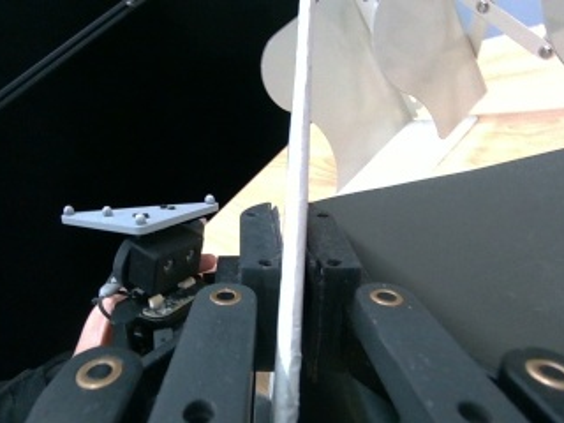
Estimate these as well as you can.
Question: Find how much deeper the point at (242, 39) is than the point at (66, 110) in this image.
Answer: 198 mm

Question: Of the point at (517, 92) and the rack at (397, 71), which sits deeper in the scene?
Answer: the point at (517, 92)

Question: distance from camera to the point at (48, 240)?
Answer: 1007 mm

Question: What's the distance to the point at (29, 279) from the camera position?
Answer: 1002 mm

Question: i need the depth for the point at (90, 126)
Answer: 1014 mm

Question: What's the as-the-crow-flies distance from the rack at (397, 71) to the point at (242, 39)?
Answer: 988 mm

